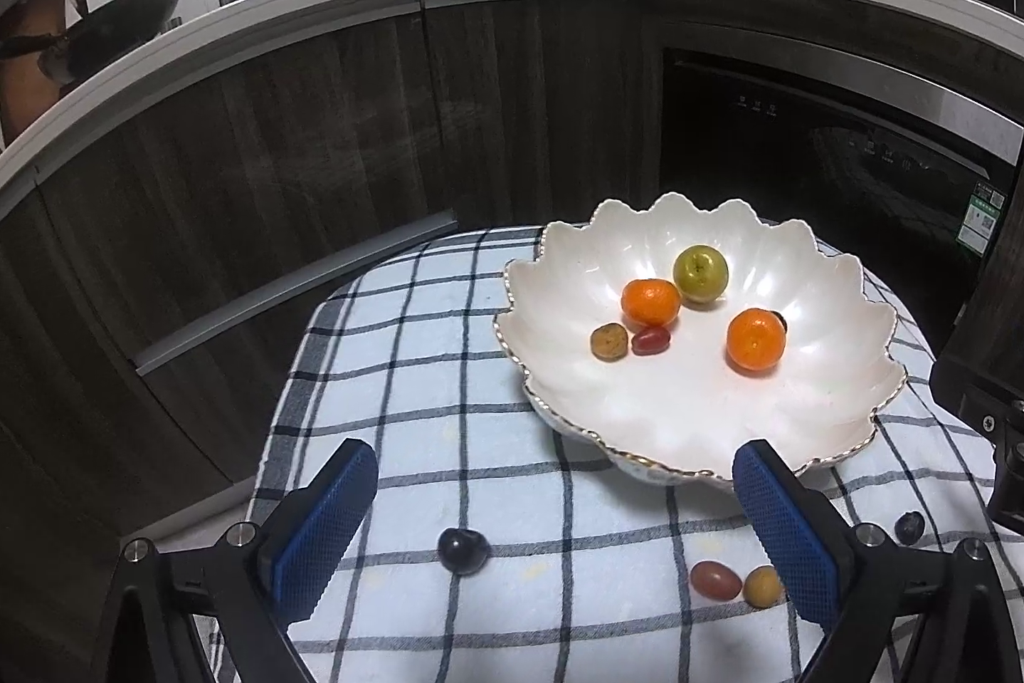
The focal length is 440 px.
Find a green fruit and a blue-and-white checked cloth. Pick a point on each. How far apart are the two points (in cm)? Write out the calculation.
Green fruit: pixel (700, 267), depth ≈ 33.8 cm
Blue-and-white checked cloth: pixel (581, 646), depth ≈ 17.6 cm
Difference across the image ≈ 23.2 cm
Depth difference = 33.8 - 17.6 = 16.2 cm
Total distance = √(difference across the image² + depth difference²) = √(23.2² + 16.2²) = 28.3 cm
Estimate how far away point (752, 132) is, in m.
0.58
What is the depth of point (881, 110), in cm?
38.6
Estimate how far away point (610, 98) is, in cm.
69.7
